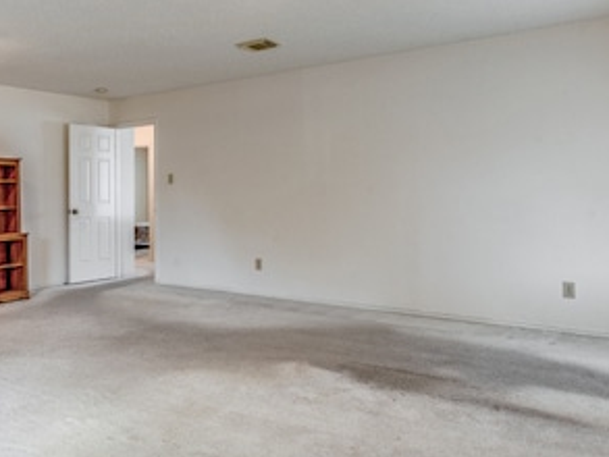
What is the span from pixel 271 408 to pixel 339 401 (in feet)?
1.26

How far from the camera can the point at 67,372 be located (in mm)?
3519

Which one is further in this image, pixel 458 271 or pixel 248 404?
pixel 458 271

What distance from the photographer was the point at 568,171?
5084mm

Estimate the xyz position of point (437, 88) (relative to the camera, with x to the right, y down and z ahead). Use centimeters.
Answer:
(113, -126, 551)

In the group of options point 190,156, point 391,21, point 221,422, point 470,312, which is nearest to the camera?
point 221,422

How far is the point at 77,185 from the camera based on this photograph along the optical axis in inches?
276

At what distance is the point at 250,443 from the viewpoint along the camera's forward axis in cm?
270

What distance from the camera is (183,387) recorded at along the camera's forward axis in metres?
3.39

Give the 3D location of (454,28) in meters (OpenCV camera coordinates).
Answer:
(1.13, -1.59, 4.89)

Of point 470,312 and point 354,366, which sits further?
point 470,312

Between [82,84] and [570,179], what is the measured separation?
16.0ft

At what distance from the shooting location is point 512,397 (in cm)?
351

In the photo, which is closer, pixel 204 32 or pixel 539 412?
pixel 539 412

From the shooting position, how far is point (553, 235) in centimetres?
517

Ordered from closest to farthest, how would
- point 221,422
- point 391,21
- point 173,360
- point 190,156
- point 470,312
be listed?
point 221,422 < point 173,360 < point 391,21 < point 470,312 < point 190,156

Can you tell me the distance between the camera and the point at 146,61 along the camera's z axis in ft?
17.8

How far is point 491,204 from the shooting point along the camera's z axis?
537 cm

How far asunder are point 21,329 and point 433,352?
10.4 feet

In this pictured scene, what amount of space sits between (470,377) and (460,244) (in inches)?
72.6

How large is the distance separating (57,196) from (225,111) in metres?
2.35

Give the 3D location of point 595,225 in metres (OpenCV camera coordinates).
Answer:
(2.14, -0.05, 5.03)

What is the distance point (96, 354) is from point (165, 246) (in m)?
3.30
